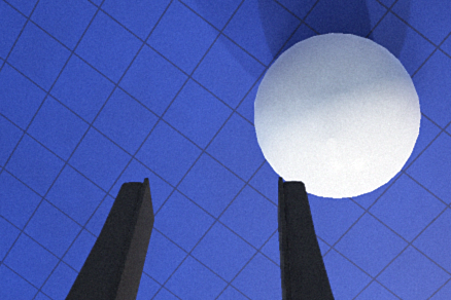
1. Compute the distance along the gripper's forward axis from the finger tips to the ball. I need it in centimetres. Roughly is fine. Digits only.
3
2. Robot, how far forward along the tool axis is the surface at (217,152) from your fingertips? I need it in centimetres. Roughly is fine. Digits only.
9
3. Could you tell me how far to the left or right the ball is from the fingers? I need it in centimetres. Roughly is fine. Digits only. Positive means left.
-3
